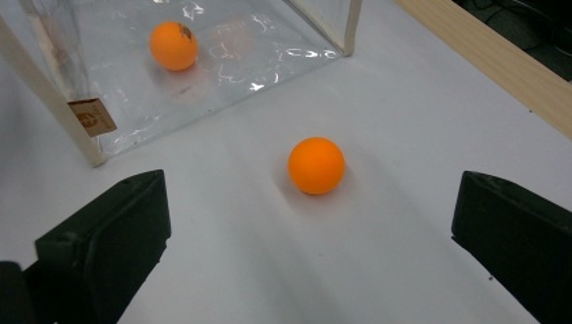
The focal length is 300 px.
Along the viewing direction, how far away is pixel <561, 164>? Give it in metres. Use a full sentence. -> Pixel <561, 164> has a depth from the camera of 0.236 metres.
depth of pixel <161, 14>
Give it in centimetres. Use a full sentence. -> Pixel <161, 14> is at a depth of 31.1 centimetres.
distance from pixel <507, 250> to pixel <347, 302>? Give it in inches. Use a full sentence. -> distance from pixel <507, 250> to pixel <347, 302> is roughly 5.2 inches
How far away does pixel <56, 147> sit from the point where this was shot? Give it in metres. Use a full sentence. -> Relative to the camera, pixel <56, 147> sits at a depth of 0.229 metres.
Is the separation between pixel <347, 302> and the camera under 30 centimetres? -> yes
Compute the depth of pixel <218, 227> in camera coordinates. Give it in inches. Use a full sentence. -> The depth of pixel <218, 227> is 8.0 inches.
